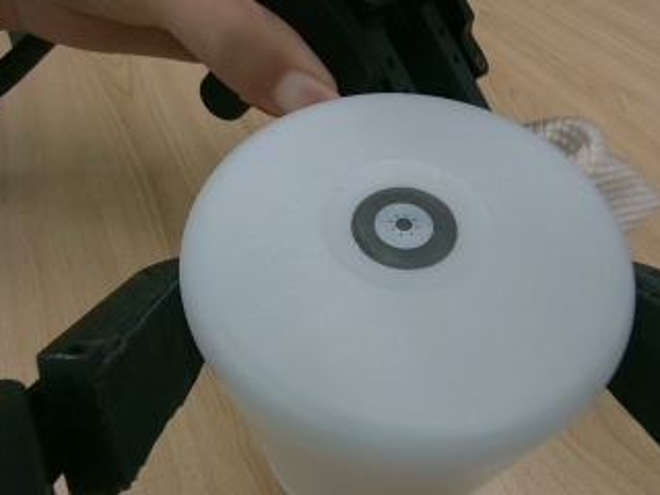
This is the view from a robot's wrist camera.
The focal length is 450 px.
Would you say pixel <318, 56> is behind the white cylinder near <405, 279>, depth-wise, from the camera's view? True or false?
true
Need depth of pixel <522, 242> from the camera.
I'd say 7.0 cm.
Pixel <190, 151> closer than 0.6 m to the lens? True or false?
true
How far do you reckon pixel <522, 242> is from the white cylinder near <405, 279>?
That's roughly 2.1 cm.
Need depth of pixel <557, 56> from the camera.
32.8 cm or so.
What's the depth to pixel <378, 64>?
I'd say 12.5 cm.
